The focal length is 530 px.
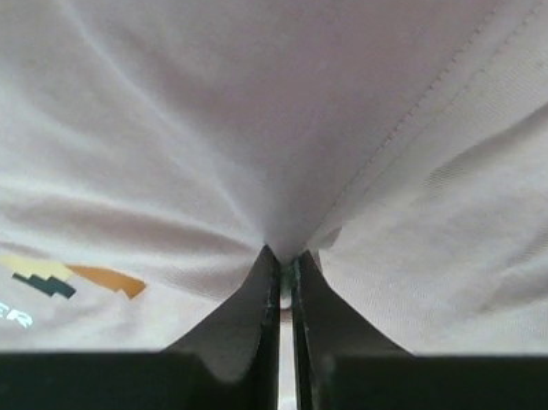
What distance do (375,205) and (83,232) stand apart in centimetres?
10.7

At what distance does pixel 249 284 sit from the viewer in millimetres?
115

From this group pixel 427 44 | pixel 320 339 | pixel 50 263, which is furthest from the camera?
pixel 50 263

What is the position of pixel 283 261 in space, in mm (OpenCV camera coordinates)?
(2, 14, 133)

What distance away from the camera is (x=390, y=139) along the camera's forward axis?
142 mm

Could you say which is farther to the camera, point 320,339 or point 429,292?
point 429,292

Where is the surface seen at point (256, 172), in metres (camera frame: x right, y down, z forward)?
(-0.005, -0.010, 0.157)

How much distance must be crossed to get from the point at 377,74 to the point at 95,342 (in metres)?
0.222

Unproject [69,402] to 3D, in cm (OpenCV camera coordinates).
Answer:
(-1.2, 1.2, 3.3)

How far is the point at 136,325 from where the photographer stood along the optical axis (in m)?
0.261

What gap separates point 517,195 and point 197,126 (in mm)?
93

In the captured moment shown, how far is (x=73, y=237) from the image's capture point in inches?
7.86

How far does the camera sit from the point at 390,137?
0.465 ft

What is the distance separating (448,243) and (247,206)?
64 mm

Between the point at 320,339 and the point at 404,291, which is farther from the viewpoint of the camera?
the point at 404,291

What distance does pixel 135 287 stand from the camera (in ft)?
0.779

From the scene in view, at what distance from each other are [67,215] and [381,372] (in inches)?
7.12

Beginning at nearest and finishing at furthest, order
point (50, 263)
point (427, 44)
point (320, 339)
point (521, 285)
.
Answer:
point (320, 339) < point (427, 44) < point (521, 285) < point (50, 263)

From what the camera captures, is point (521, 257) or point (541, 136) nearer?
point (541, 136)

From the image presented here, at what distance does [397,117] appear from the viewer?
13.7 cm

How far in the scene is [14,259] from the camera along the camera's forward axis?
0.243 metres

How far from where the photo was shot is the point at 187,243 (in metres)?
0.185

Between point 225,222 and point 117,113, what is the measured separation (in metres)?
0.048
